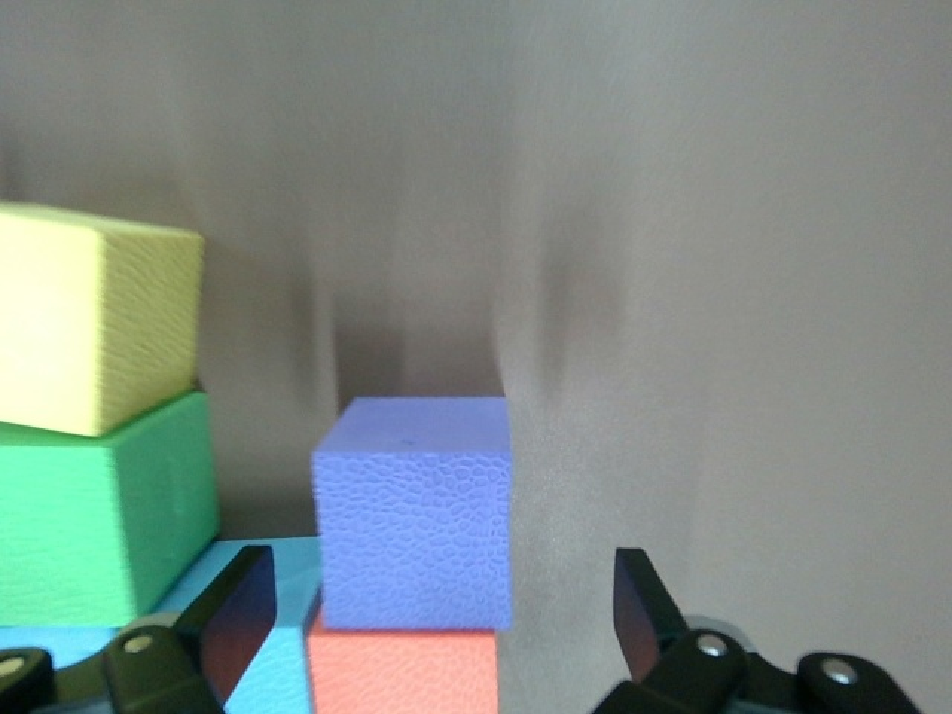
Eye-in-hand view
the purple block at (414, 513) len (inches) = 3.2
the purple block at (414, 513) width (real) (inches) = 2.1
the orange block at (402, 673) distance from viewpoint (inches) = 6.8
